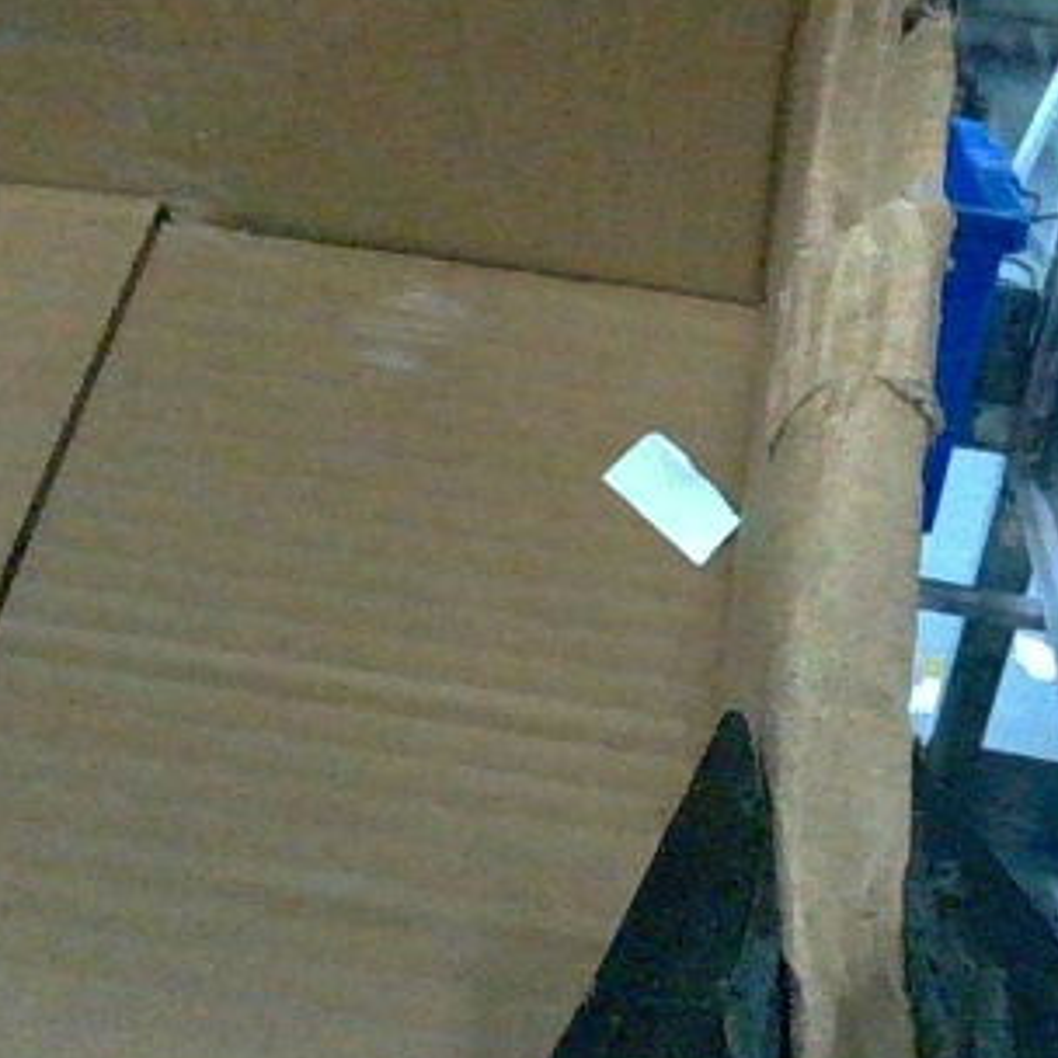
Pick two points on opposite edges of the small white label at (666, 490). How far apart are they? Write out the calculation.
Actual size ≈ 2.9 cm
Edge pixels: (628, 452), (721, 545)
Size in pixels = √((721 − 628)² + (545 − 452)²) = 132 px
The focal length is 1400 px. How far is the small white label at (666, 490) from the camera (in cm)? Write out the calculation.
Depth = focal length × actual size / size in pixels = 1400 × 2.9 / 132 = 30.8 cm
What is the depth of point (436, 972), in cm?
24.5
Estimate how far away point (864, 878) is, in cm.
7.7
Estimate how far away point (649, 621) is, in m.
0.282
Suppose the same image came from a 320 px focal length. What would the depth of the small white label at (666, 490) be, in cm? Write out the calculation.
Depth = focal length × actual size / size in pixels = 320 × 2.9 / 132 = 7.0 cm
